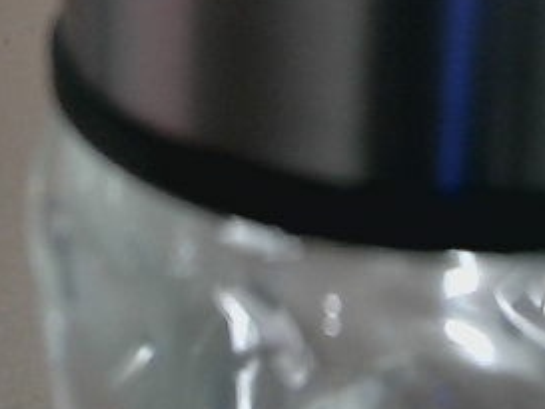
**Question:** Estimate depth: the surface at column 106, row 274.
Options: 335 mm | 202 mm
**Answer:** 335 mm

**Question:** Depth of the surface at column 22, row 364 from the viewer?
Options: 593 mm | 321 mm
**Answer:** 321 mm

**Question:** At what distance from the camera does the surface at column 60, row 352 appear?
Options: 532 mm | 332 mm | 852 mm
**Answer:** 332 mm

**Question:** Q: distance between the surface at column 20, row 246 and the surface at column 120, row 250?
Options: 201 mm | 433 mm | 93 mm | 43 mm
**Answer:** 43 mm

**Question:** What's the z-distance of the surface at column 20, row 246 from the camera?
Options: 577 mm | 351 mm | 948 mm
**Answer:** 351 mm

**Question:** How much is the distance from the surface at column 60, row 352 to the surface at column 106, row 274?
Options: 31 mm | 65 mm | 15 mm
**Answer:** 31 mm

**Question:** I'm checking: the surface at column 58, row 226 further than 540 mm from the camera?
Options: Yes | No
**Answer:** No

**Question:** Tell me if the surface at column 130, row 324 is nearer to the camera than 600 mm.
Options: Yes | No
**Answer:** Yes

